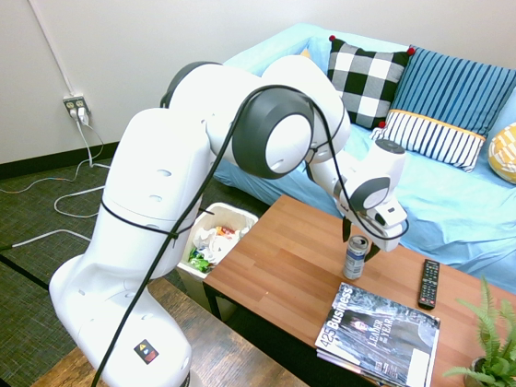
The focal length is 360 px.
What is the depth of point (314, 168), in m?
0.795
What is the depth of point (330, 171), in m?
0.776
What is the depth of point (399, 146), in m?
0.768
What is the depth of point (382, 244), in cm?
88.4
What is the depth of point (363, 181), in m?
0.734
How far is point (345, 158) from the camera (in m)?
0.779
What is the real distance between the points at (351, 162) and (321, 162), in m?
0.195
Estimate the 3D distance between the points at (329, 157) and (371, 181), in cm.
19.3
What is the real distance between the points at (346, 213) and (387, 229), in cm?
14.8
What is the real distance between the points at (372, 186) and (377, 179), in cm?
2.1
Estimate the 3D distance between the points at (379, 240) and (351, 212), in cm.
10.7
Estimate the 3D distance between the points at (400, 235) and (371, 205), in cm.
14.5
